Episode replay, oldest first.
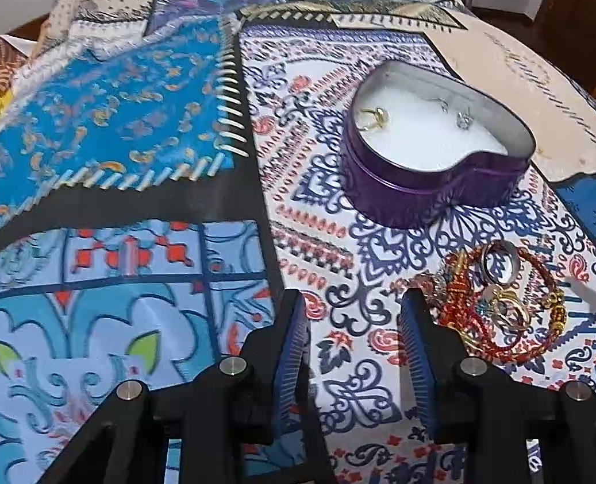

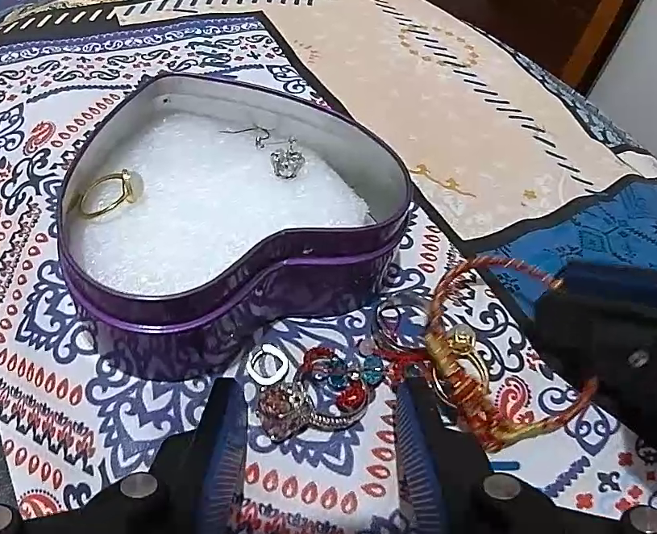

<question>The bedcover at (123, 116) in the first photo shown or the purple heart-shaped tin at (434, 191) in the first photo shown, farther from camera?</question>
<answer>bedcover</answer>
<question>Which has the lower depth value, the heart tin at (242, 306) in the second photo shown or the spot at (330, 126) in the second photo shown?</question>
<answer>heart tin at (242, 306) in the second photo shown</answer>
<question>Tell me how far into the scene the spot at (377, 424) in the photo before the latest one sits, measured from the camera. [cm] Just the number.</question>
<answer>11.2</answer>
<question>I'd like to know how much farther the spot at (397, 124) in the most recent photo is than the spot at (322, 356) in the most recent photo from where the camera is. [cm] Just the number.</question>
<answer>8.8</answer>
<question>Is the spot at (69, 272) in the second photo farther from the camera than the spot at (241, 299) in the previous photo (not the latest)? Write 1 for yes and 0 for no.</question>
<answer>0</answer>
